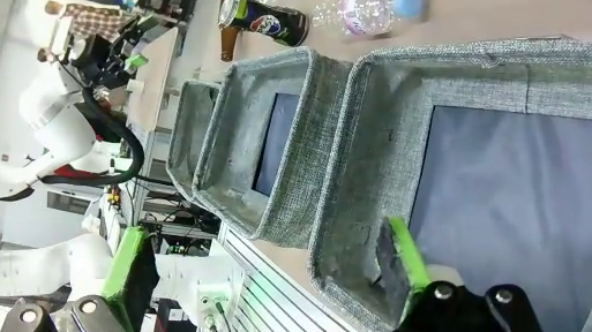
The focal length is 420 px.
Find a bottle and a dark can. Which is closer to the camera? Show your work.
Bottle: pixel (366, 13), depth ≈ 44.0 cm
Dark can: pixel (284, 24), depth ≈ 64.0 cm
Compare the depths: 44.0 < 64.0
Closer to the camera: bottle
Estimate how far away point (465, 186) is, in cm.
32.5
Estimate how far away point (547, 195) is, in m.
0.250
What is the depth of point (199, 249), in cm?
232.7
